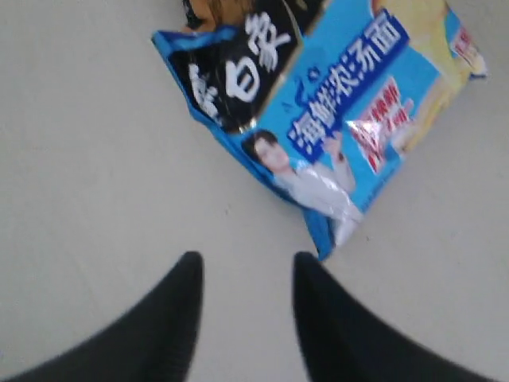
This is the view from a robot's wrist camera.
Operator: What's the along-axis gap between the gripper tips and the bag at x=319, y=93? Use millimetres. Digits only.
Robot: 96
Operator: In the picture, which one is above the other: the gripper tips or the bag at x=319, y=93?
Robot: the bag at x=319, y=93
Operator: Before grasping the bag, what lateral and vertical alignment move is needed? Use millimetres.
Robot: right by 35, up by 41
